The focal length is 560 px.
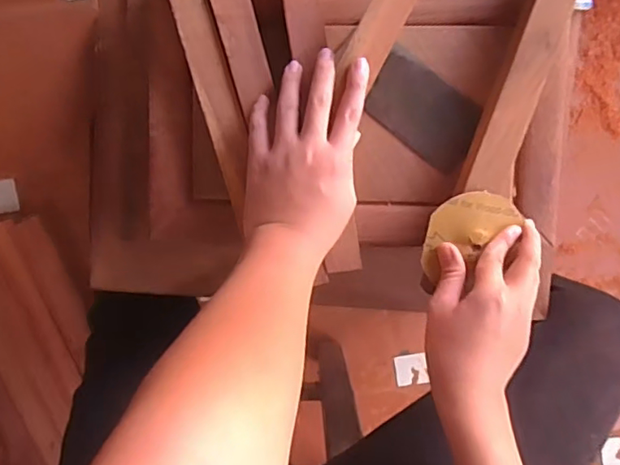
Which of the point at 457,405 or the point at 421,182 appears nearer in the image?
the point at 457,405

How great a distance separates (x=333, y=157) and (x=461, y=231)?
0.461 ft

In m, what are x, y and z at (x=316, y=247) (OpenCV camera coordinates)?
(0.004, 0.011, 0.417)

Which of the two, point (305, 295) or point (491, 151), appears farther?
point (491, 151)

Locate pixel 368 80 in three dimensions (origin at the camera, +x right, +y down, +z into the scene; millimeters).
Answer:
(46, -121, 441)

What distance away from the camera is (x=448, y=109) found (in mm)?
511

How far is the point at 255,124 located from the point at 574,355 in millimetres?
367

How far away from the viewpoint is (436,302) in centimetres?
46.5

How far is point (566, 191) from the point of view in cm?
107.7

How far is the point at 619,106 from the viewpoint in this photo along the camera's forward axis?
106.5 centimetres

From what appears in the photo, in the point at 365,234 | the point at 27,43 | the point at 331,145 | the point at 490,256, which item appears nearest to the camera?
the point at 331,145

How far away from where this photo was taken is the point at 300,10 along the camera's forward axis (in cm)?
46.3

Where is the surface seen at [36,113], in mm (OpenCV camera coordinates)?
(-544, -238, 1074)

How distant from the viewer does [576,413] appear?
1.739 ft

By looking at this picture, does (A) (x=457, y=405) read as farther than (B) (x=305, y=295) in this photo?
Yes

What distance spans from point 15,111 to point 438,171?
0.911 m

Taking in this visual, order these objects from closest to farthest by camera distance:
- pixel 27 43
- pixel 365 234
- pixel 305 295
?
pixel 305 295 → pixel 365 234 → pixel 27 43

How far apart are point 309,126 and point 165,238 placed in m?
0.186

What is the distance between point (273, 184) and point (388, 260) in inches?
7.59

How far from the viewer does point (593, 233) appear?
1.094 m

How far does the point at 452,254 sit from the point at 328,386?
0.554 m

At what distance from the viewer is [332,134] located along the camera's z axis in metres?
0.430

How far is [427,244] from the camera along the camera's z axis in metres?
0.489
